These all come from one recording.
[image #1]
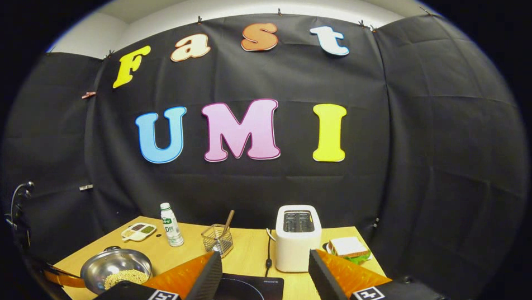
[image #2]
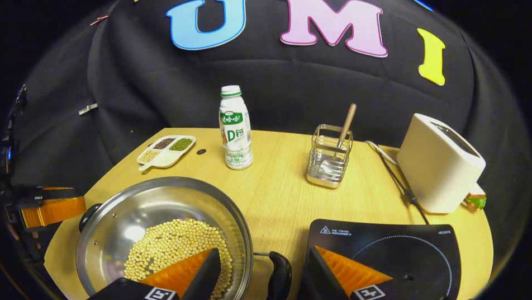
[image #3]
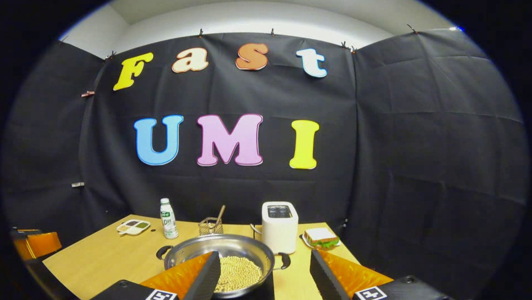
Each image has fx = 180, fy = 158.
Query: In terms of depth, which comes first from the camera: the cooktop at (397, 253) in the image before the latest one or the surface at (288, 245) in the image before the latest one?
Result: The cooktop at (397, 253) in the image before the latest one.
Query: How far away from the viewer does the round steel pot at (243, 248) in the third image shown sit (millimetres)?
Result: Approx. 461 millimeters.
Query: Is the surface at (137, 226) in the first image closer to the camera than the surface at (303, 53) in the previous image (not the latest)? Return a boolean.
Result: False
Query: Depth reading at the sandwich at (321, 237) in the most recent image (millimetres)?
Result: Approx. 578 millimeters.
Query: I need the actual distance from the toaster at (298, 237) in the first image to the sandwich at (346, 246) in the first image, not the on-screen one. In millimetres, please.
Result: Approx. 205 millimeters.
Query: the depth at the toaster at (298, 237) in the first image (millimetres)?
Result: Approx. 395 millimeters.
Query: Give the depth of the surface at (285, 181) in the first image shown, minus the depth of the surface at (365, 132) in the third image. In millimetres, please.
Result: -148 millimeters.
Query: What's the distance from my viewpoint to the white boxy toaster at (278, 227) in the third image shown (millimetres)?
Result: Approx. 541 millimeters.
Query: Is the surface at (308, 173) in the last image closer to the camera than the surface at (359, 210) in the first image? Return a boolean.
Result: False
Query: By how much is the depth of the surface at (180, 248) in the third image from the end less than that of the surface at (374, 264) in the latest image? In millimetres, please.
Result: 157 millimeters.
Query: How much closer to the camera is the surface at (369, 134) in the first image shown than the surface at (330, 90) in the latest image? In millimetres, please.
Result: 253 millimeters.
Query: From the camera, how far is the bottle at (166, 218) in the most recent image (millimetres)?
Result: Approx. 628 millimeters.
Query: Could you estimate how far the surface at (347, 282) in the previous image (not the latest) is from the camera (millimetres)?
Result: Approx. 70 millimeters.
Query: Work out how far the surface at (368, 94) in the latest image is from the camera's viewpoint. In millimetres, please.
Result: Approx. 977 millimeters.
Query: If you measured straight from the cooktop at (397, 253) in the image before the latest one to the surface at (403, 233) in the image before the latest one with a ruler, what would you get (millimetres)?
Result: Approx. 42 millimeters.
